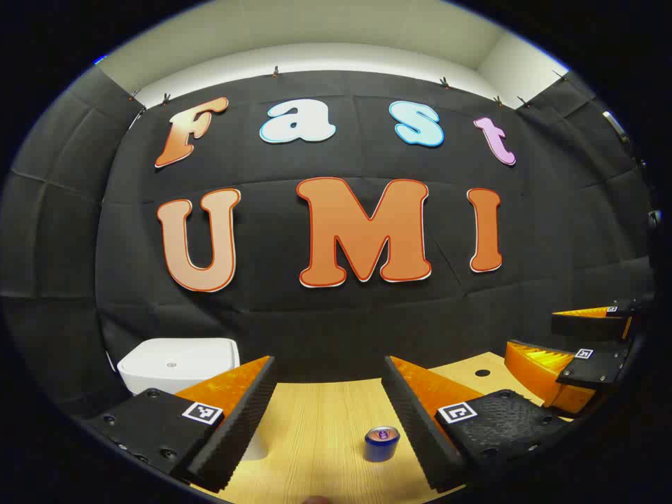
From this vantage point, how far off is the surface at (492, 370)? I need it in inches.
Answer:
18.8 in
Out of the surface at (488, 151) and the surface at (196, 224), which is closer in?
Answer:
the surface at (196, 224)
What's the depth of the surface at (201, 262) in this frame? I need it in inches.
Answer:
18.6 in
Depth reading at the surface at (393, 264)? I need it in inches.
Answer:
19.5 in
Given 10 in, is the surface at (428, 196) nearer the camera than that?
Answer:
no
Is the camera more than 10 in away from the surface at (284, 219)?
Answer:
yes
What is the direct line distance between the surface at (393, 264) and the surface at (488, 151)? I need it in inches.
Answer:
22.5 in
